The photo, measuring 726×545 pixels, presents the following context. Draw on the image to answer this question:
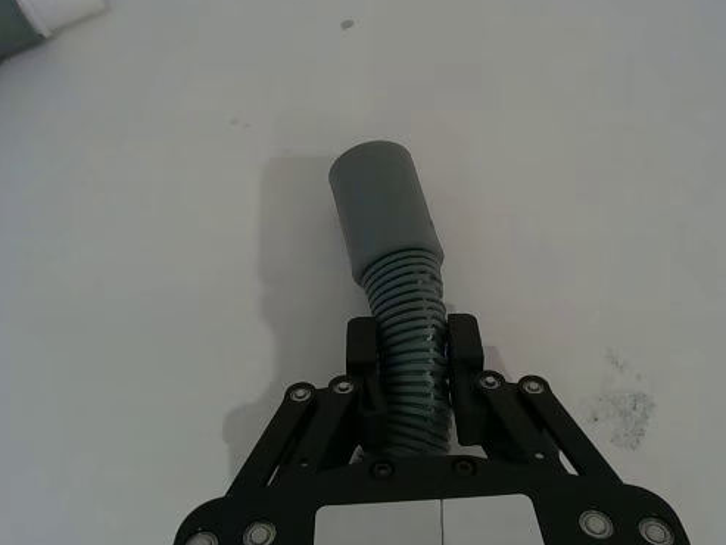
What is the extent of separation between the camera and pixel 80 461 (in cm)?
16.5

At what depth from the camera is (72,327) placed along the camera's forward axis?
18.0 cm

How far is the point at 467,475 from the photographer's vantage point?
0.118 metres

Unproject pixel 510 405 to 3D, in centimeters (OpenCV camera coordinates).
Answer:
(3.7, 3.3, 14.2)

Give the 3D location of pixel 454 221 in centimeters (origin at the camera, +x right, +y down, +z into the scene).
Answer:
(2.9, -1.6, 18.5)

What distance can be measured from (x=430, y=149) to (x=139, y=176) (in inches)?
3.87

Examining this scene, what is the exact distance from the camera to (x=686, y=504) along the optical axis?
0.496 ft

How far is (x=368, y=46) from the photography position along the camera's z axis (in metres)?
0.211

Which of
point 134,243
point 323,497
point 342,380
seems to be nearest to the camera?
point 323,497

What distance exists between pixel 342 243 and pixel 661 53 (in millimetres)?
135

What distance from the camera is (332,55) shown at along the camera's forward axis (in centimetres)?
21.0

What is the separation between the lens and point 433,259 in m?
0.172

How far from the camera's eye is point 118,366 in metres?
0.175

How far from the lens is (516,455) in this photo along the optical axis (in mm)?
135

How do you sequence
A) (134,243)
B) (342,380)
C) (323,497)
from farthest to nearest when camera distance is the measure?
(134,243) > (342,380) > (323,497)

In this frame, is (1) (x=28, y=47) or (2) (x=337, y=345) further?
(1) (x=28, y=47)

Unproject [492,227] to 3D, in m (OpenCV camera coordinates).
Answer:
(0.041, -0.014, 0.183)

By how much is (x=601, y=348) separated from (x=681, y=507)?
4.7 cm

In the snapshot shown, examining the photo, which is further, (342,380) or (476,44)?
(476,44)

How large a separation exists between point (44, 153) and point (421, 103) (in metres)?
0.131

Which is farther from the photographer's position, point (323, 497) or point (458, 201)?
point (458, 201)

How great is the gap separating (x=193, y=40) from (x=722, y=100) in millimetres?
191

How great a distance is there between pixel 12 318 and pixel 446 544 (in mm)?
150
